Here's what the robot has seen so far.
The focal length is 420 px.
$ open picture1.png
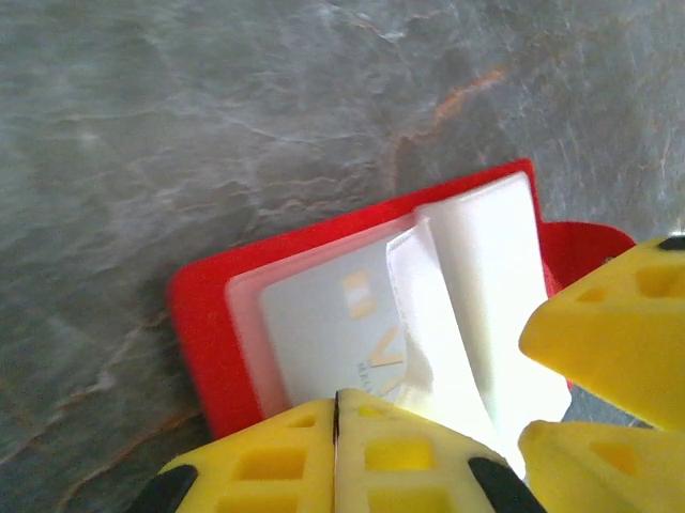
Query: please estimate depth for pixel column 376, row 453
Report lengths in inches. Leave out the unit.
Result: 3
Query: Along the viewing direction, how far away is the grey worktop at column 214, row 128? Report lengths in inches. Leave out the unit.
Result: 4
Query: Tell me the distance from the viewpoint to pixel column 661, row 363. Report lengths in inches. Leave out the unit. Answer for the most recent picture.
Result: 3
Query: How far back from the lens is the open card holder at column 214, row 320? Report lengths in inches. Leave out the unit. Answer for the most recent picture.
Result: 4
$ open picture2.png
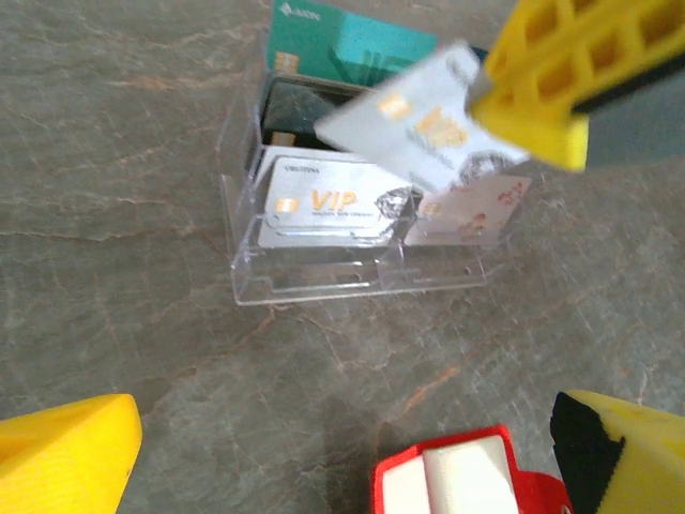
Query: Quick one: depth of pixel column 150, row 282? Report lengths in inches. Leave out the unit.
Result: 9
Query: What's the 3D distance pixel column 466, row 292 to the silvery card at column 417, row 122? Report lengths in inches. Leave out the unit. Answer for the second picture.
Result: 8
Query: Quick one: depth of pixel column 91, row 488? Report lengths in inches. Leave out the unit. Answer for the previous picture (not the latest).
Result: 3
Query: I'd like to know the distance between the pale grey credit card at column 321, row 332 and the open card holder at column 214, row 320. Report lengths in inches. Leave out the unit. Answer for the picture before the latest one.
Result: 1
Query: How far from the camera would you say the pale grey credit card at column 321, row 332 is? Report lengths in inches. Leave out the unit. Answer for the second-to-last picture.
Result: 4
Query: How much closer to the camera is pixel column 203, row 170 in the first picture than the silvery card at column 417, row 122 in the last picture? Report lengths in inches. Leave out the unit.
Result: 2
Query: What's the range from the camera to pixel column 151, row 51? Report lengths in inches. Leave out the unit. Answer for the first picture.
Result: 4
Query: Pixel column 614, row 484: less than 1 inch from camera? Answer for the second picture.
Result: no
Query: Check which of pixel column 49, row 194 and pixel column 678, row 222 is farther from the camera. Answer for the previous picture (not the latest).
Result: pixel column 678, row 222
